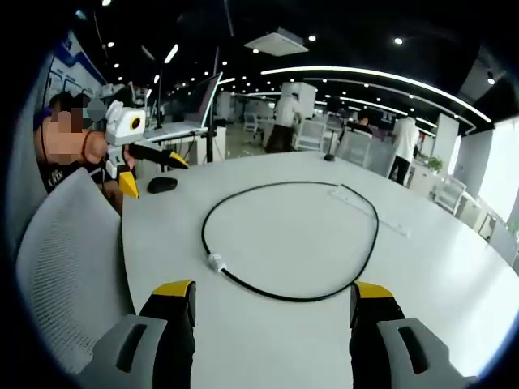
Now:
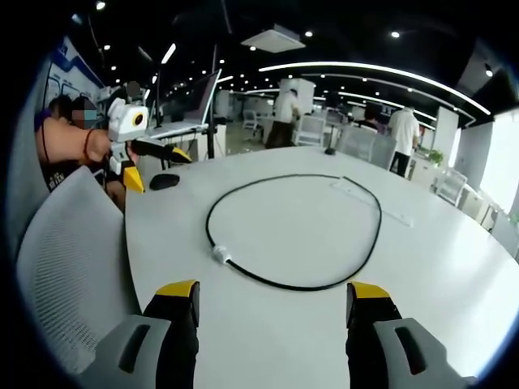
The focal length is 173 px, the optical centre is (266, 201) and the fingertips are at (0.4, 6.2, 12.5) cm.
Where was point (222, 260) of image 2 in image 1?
[217, 269]
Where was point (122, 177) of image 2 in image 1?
[117, 181]
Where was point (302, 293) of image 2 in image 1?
[297, 304]
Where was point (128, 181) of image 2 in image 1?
[123, 186]
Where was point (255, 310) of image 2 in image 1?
[248, 321]
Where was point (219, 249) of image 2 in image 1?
[214, 257]
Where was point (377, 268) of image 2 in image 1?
[372, 279]
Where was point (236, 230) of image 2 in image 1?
[232, 238]
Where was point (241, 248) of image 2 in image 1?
[236, 256]
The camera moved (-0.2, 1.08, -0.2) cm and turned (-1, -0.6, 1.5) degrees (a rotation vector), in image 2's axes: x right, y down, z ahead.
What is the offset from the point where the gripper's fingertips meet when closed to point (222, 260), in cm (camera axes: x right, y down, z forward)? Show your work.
Same point in image 1: (217, 269)
Lens distortion: small
With the camera's turn undone = (217, 269) rotated by (1, 0.6, -1.5) degrees = (221, 267)
Disparity in y = 267 − 260 = 7 px, too small to triangulate
Depth by eye ≈ 25.0 cm
Right of the camera ≈ -6.8 cm
Down from the camera ≈ 9.2 cm
From the fingertips = (right, down, depth) − fingertips = (-6.8, 9.2, 25.0) − (0.4, 6.2, 12.5) = (-7.2, 3.0, 12.5) cm
Is that point where the fingertips would close? no
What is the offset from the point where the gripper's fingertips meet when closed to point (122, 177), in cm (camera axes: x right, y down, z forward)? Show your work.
Same point in image 1: (117, 181)
Lens distortion: too large to triangulate
Depth by eye ≈ 18.8 cm
Right of the camera ≈ -21.5 cm
Down from the camera ≈ -3.5 cm
From the fingertips = (right, down, depth) − fingertips = (-21.5, -3.5, 18.8) − (0.4, 6.2, 12.5) = (-21.9, -9.7, 6.3) cm
Is that point where the fingertips would close? no
